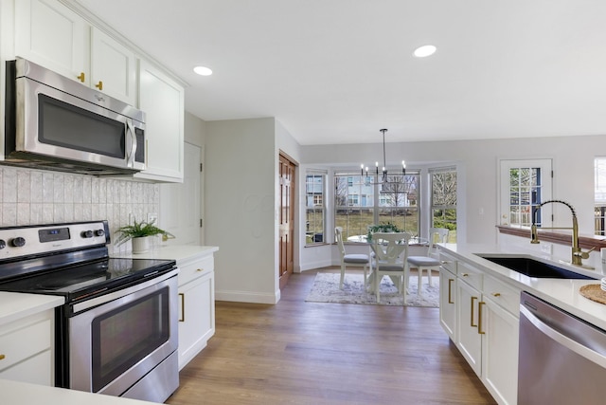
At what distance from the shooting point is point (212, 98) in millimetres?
2988

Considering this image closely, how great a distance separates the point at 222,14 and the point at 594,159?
600 cm

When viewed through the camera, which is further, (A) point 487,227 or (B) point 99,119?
(A) point 487,227

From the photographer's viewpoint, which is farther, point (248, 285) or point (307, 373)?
point (248, 285)

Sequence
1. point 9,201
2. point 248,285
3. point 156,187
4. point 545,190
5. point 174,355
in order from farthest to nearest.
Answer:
1. point 545,190
2. point 248,285
3. point 156,187
4. point 174,355
5. point 9,201

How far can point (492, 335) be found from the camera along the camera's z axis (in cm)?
173

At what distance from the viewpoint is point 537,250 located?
96.3 inches

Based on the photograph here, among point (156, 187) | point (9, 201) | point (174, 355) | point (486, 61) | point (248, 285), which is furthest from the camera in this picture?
point (248, 285)

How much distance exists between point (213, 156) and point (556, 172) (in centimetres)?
542

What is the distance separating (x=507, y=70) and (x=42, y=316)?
3.33m

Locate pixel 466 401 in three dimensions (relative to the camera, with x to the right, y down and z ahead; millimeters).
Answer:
(1048, 1275, 1848)

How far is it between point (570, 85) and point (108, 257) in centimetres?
420

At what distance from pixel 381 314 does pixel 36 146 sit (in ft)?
10.7

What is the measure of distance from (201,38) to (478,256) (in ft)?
8.32

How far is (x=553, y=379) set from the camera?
1.17 m

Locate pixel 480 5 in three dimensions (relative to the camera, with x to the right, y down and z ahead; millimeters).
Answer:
(982, -1089, 1593)

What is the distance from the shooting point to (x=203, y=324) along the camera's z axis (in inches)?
92.4

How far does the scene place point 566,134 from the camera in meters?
4.61

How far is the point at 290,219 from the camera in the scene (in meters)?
4.95

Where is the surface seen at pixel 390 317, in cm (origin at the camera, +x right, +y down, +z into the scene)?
(97, 127, 321)

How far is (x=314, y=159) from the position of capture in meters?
5.42

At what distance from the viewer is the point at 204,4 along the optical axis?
5.29 feet

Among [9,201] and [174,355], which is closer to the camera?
[9,201]
